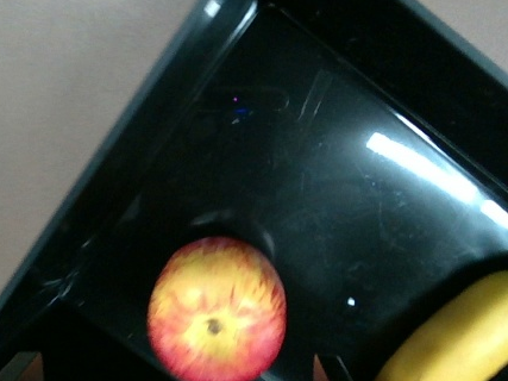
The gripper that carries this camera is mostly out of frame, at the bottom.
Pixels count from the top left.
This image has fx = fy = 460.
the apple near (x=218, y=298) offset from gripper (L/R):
1.5 centimeters to the right
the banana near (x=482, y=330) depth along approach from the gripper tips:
8.0 centimeters
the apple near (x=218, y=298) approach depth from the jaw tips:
5.7 centimeters
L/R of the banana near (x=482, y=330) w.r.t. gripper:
right
